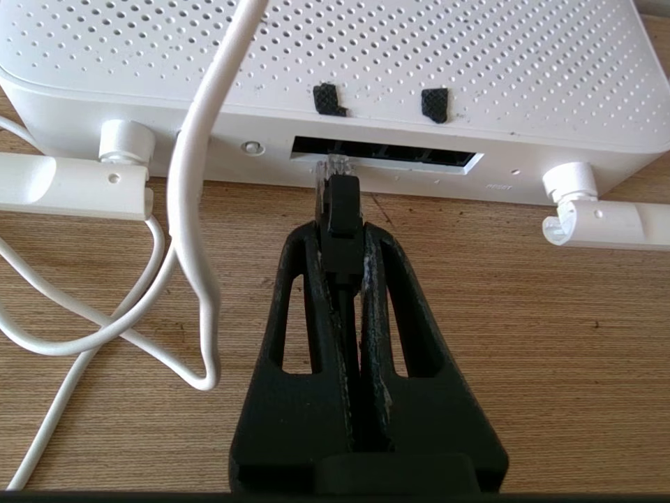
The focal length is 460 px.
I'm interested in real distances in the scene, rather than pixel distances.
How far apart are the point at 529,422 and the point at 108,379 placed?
12.5 cm

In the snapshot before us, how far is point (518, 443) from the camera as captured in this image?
139 mm

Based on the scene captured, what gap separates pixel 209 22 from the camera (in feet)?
0.428

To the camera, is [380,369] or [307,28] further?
[307,28]

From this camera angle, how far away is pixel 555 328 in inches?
6.19

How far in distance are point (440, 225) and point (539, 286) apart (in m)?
0.040

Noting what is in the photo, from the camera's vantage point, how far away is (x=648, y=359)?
160 mm

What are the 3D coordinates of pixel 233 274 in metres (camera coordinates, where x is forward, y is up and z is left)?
(0.141, -0.007, 0.032)

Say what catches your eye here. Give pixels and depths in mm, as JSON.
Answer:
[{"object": "router", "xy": [343, 63], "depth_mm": 134}]

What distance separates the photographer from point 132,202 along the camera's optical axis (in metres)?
0.115

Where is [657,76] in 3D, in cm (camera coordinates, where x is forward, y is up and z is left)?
(16.4, 6.0, -11.1)

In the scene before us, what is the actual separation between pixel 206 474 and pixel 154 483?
0.013 m

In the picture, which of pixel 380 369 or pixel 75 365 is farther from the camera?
pixel 75 365

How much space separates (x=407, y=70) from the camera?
0.453 feet

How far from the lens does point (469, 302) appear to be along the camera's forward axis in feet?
0.506

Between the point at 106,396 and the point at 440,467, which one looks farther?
the point at 106,396

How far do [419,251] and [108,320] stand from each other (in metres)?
0.101

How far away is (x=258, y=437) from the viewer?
7.1cm
